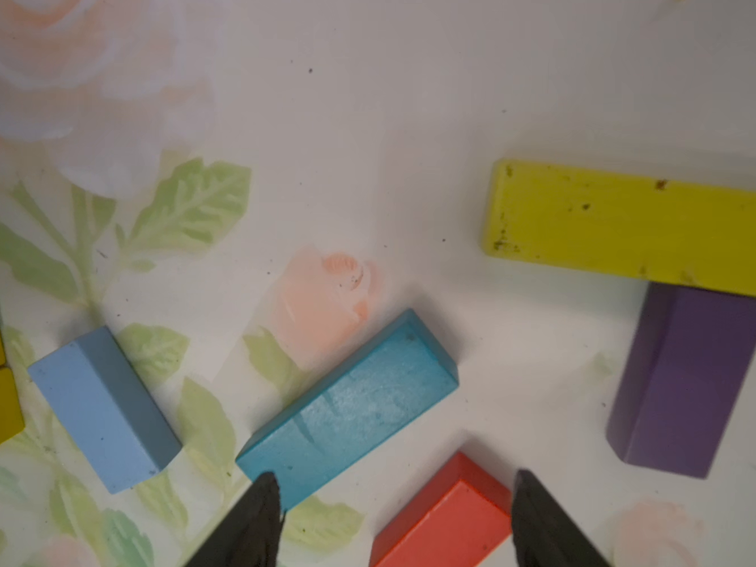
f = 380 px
camera depth of the yellow-green block at pixel 643,227 = 11.7 centimetres
distance between the yellow-green block at pixel 643,227 and the purple block at pixel 684,378 = 5.0 centimetres
the purple block at pixel 684,378 distance from lens = 12.6 centimetres
the purple block at pixel 684,378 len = 6.1 centimetres
